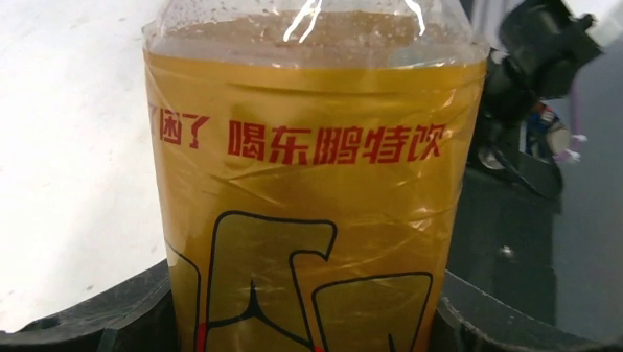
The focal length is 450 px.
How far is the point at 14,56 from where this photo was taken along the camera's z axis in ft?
1.390

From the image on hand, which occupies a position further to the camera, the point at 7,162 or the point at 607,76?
the point at 607,76

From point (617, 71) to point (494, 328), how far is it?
0.724 meters

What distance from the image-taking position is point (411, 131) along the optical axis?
2.70 inches

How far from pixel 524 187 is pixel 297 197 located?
47.8cm

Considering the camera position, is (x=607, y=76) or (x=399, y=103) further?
(x=607, y=76)

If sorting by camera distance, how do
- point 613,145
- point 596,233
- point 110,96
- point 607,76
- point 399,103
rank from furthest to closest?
1. point 607,76
2. point 613,145
3. point 596,233
4. point 110,96
5. point 399,103

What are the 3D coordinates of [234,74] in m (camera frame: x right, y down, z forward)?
(-0.011, -0.014, 0.065)

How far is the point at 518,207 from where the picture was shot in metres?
0.471

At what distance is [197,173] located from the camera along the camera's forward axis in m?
0.074

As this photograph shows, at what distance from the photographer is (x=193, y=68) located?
0.221 ft

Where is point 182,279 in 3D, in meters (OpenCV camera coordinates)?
(-0.024, 0.019, 0.084)

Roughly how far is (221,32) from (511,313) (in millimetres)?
71

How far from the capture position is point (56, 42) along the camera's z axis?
442 millimetres

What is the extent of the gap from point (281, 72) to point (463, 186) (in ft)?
1.438

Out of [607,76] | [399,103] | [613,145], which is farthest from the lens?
[607,76]

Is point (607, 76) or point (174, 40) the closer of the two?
point (174, 40)

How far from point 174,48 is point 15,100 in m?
0.412

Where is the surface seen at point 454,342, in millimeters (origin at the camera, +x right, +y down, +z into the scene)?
(26, 30, 79)

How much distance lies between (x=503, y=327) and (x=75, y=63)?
1.518 ft

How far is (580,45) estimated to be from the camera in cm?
39.9

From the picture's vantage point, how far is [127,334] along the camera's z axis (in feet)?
0.255

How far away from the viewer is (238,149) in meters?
0.069
